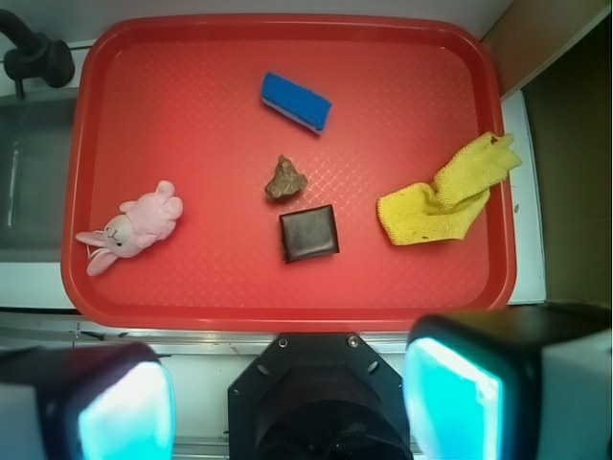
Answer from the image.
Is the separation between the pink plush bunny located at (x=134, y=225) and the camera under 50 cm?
yes
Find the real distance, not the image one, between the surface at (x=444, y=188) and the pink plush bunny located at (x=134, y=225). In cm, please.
29.0 cm
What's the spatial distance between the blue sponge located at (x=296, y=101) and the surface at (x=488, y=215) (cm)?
22.4 cm
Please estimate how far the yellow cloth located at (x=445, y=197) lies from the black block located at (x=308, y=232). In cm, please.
13.5 cm
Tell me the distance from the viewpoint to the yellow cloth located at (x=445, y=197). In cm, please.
29.6 cm
